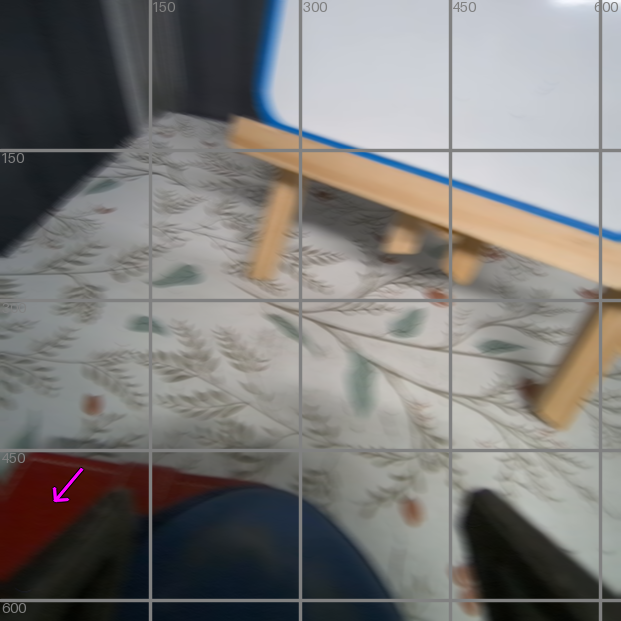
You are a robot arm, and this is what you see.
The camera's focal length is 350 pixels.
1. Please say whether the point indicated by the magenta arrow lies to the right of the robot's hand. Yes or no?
No.
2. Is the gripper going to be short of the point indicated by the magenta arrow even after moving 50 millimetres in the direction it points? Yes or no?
No.
